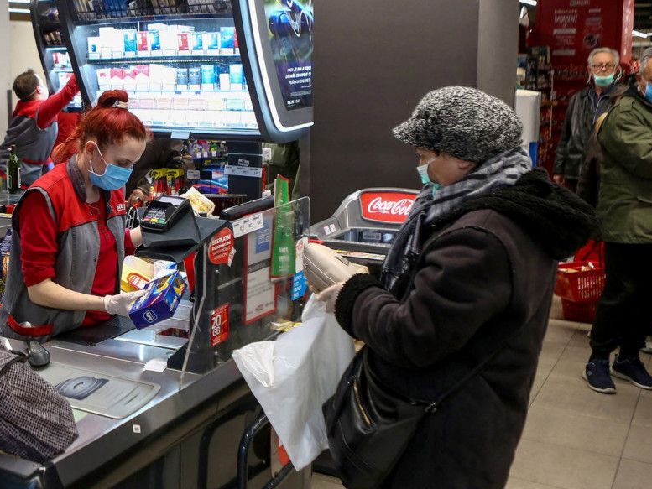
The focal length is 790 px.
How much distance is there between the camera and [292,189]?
196 inches

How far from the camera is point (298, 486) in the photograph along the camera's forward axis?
273cm

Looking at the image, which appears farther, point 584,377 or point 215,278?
point 584,377

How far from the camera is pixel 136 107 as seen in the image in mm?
4657

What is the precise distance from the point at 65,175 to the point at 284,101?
1902 mm

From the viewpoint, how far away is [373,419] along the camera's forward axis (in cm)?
176

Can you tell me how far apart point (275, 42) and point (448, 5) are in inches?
37.0

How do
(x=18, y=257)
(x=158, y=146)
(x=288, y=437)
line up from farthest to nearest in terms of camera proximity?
1. (x=158, y=146)
2. (x=18, y=257)
3. (x=288, y=437)

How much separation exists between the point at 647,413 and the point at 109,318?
3043mm

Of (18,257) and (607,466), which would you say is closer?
(18,257)

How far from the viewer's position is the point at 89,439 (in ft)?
5.62

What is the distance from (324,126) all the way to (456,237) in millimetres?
2414

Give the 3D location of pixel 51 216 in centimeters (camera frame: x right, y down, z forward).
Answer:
(-82, -8, 232)

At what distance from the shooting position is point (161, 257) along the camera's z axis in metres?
2.36

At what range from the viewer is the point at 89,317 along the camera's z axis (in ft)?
8.12

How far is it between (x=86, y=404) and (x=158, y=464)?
249 mm

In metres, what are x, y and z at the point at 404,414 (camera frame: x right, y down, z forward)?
(0.17, 0.37, 1.74)

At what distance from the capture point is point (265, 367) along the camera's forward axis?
2001 mm

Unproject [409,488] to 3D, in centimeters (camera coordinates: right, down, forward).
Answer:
(19, 55, 179)

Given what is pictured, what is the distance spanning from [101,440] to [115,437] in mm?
44

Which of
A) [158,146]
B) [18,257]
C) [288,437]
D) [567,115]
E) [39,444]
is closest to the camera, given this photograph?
[39,444]

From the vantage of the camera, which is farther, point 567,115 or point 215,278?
point 567,115

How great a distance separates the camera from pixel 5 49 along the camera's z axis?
7.31m
